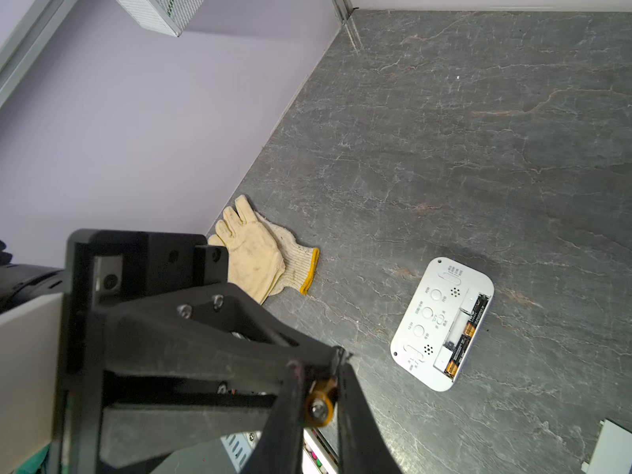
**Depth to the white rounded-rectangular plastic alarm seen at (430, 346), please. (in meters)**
0.309

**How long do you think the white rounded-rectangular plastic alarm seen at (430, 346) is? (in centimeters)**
13.4

